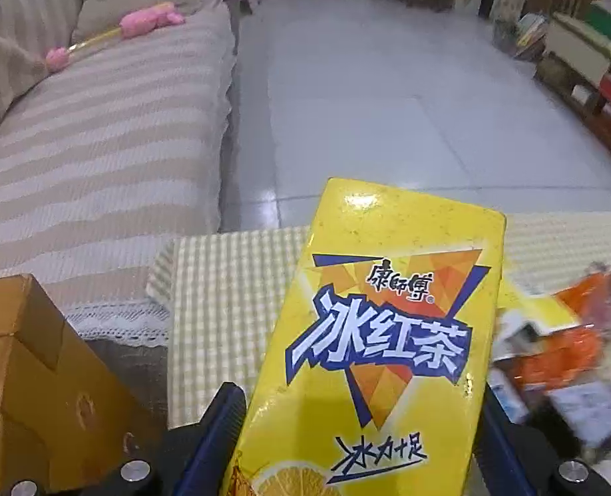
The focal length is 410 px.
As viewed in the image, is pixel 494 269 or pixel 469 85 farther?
pixel 469 85

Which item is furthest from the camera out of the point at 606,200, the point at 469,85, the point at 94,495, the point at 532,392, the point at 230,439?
the point at 469,85

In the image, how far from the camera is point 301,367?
0.320 ft

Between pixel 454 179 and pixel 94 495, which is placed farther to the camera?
pixel 454 179

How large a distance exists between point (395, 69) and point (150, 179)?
1545 millimetres

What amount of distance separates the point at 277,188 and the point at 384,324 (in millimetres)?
1079

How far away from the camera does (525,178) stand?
1.214m

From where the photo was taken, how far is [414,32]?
2193 mm

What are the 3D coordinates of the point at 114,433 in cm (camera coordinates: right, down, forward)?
(-13.8, 12.4, 24.3)

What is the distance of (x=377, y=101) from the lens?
152.8cm

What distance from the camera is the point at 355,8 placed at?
8.344 feet

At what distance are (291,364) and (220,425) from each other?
0.023 m

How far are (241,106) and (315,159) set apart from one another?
461mm

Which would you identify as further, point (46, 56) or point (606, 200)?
point (606, 200)

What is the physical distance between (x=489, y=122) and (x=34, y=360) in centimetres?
164.3

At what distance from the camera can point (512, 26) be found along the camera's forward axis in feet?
6.586

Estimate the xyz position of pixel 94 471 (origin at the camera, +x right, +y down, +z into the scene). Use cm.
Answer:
(-13.3, 12.9, 19.7)

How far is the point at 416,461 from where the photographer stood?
82 millimetres

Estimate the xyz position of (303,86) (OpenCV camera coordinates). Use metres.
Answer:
(-0.023, -0.677, 1.617)

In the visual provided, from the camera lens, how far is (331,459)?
0.280 ft

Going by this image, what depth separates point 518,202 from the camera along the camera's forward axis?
112.9 centimetres

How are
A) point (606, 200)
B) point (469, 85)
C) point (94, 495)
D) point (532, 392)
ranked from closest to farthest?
point (94, 495) → point (532, 392) → point (606, 200) → point (469, 85)

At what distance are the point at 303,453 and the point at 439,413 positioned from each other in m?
0.034
